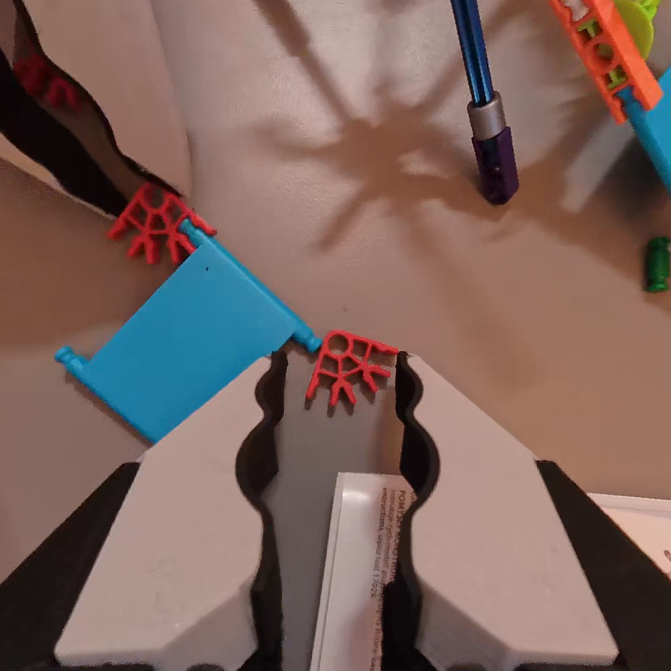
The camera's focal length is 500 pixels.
**Question:** Between the surface at x=629, y=220 and the surface at x=43, y=403, how far is it?
**Answer:** 0.201 meters

**Question:** Report the depth value at the surface at x=43, y=403.
**Answer:** 0.157 meters

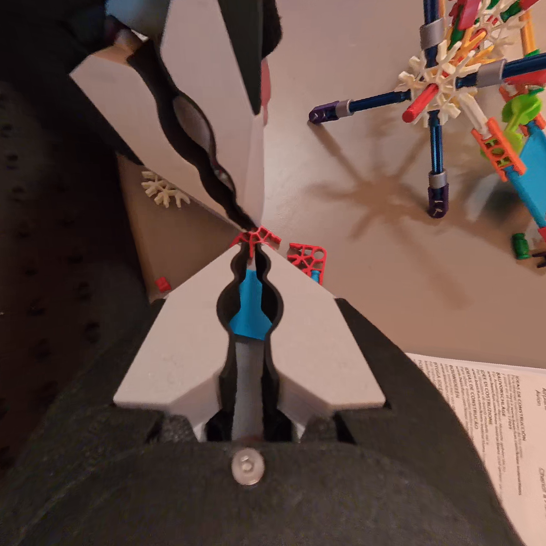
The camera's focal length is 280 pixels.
**Question:** Between the surface at x=47, y=202 and the surface at x=279, y=325, how far is it?
**Answer:** 0.153 meters

**Question:** Report the depth value at the surface at x=409, y=55.
**Answer:** 0.236 meters

